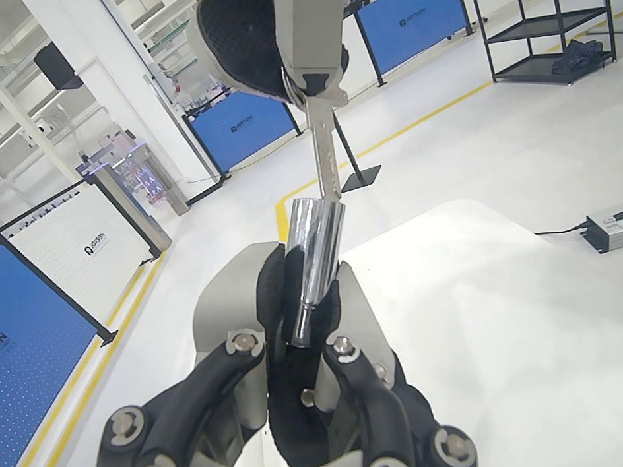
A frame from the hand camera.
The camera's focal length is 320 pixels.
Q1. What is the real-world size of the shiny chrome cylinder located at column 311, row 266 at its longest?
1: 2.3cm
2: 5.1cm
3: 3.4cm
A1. 2

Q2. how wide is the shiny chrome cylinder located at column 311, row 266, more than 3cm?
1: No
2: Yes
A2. 1

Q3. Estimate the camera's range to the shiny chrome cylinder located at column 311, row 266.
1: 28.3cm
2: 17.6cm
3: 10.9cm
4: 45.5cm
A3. 3

